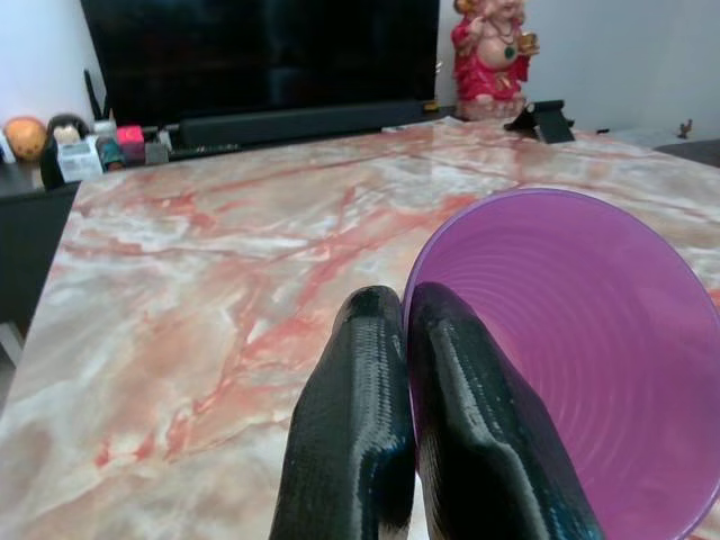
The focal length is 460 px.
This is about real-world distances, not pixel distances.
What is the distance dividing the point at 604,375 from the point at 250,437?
0.674ft

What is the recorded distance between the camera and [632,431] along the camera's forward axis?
0.353 ft

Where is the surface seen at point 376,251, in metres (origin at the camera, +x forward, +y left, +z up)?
(0.452, -0.014, 0.020)

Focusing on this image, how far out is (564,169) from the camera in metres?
0.666

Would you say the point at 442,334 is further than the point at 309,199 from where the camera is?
No

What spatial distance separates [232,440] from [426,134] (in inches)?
28.94

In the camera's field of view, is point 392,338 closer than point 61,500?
Yes

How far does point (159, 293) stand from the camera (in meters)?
0.401

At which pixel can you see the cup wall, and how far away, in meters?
(579, 360), 0.129 meters

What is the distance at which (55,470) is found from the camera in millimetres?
249

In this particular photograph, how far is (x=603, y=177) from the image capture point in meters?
0.632

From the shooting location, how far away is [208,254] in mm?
461

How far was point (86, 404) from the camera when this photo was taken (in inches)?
11.40

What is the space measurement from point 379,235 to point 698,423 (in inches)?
15.69

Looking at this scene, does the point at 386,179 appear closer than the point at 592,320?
No

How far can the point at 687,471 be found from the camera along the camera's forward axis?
9.1 centimetres

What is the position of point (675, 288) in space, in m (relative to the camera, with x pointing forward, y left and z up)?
(0.104, -0.072, -0.004)
